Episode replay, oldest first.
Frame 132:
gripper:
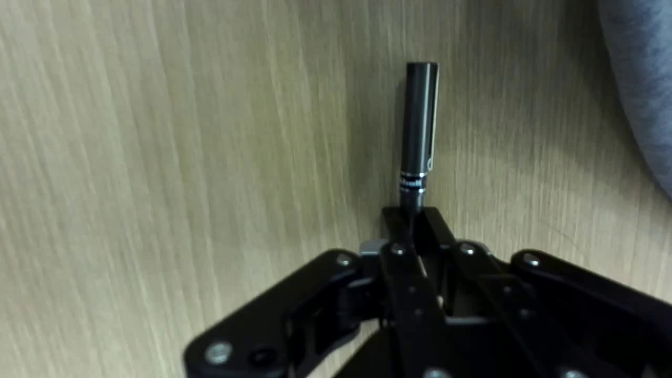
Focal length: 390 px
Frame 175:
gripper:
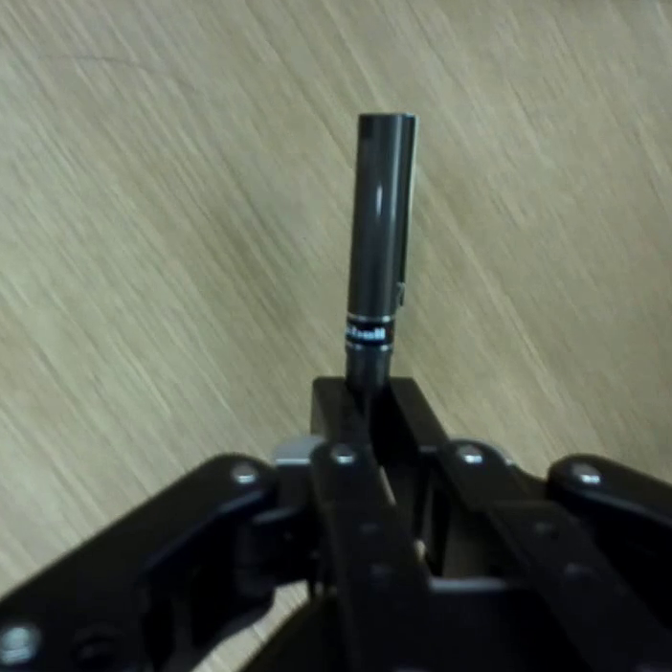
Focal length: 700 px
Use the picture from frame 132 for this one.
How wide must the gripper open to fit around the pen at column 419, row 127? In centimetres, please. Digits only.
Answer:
1.2
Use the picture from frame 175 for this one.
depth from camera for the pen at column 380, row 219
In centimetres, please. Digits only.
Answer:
14.6
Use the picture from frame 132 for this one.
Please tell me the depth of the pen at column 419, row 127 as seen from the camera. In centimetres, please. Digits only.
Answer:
14.3
